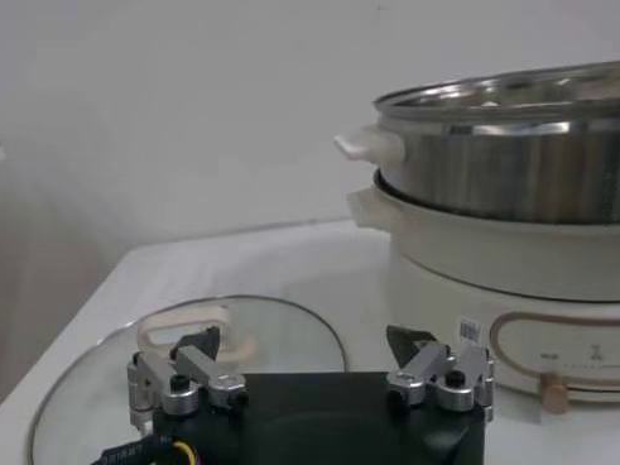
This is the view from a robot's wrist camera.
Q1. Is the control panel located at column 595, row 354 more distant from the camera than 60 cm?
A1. No.

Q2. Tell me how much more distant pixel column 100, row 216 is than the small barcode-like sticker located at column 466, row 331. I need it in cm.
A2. About 37.9 cm.

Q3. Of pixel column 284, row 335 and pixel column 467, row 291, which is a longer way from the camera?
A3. Pixel column 284, row 335.

